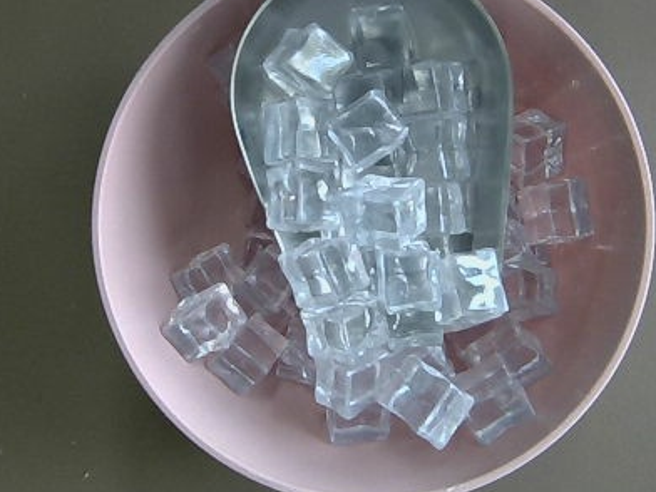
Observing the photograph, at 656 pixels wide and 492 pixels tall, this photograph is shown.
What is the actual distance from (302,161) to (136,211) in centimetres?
7.3

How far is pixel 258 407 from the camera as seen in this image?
1.057 feet

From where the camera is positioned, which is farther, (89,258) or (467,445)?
(89,258)

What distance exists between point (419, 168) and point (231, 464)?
0.414 feet

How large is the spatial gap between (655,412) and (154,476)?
0.24 metres

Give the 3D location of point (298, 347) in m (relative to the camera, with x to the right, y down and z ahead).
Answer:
(-0.012, 0.041, 0.318)

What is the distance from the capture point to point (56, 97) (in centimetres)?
38.1

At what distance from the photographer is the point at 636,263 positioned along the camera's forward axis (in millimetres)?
272

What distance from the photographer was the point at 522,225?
31.6 centimetres

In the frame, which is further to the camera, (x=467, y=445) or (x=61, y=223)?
(x=61, y=223)

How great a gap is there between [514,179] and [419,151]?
0.06 metres

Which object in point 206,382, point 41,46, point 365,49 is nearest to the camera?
point 365,49

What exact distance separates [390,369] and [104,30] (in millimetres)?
221

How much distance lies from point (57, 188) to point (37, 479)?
0.478 feet

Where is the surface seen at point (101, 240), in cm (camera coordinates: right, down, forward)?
(-8.3, -0.2, 28.2)

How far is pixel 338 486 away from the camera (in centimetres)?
28.5

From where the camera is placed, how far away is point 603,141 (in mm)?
285

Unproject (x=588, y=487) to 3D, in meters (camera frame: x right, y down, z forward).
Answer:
(0.120, 0.112, 0.366)

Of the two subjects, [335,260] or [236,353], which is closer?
[335,260]

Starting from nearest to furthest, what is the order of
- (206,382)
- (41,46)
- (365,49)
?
(365,49), (206,382), (41,46)

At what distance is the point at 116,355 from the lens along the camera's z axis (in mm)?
383

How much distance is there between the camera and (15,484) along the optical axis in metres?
0.39

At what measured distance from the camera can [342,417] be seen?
0.32 m
